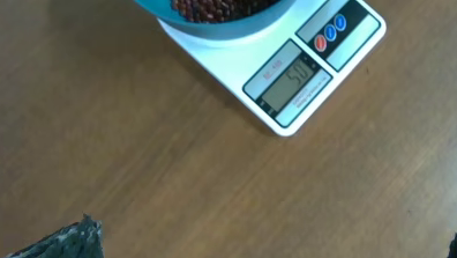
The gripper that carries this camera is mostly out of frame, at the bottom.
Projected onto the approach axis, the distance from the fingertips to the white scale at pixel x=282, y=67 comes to 262mm.
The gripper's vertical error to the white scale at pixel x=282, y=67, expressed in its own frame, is 43mm down.
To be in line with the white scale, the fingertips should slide 1mm to the right.
